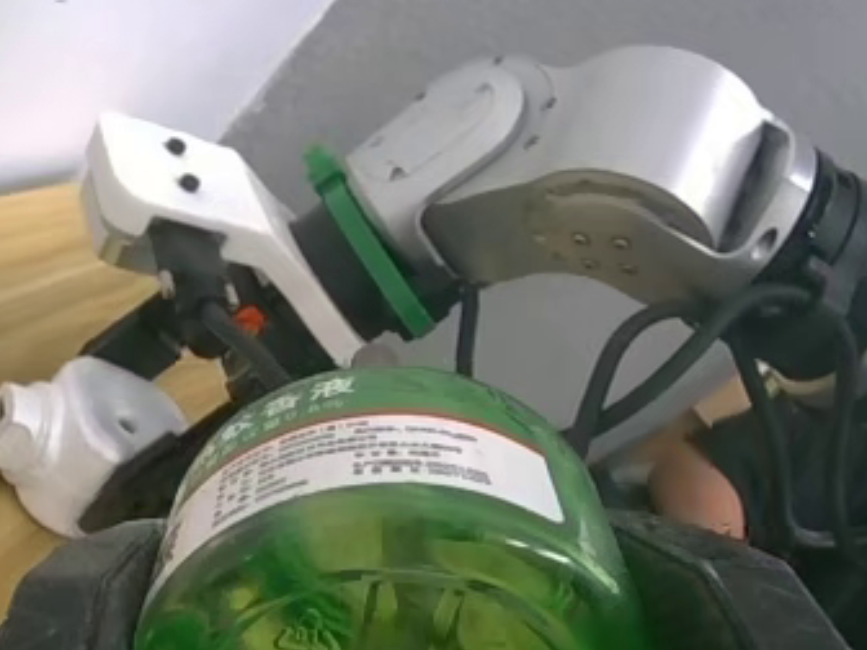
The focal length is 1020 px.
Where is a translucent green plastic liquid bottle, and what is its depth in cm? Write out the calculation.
Location: (383, 630)
Opposite edges: (135, 637), (646, 637)
Size in the image = 646 - 135 = 511 px
Real size: about 4.0 cm
Distance = focal length * real size / size in the image = 1020 * 4.0 / 511 = 8.0 cm
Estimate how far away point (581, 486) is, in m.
0.092
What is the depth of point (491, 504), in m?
0.077
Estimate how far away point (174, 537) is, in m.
0.090
